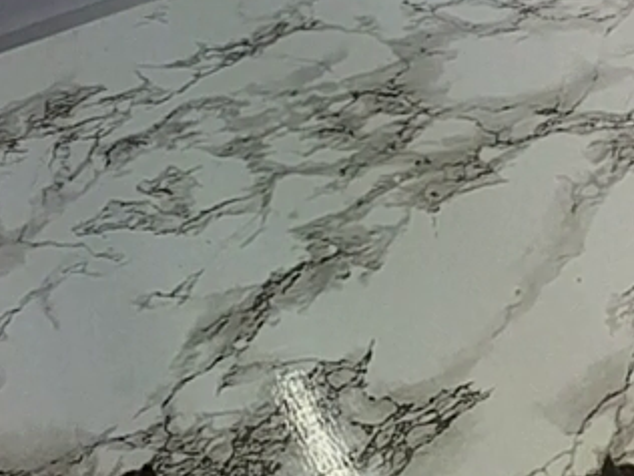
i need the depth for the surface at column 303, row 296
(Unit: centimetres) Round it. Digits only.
32
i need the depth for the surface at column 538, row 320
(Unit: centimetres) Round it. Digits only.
32
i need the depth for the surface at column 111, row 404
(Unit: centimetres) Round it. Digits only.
30
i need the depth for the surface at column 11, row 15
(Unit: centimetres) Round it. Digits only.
43
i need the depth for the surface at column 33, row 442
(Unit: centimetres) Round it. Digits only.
29
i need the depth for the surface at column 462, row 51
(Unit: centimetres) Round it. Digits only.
41
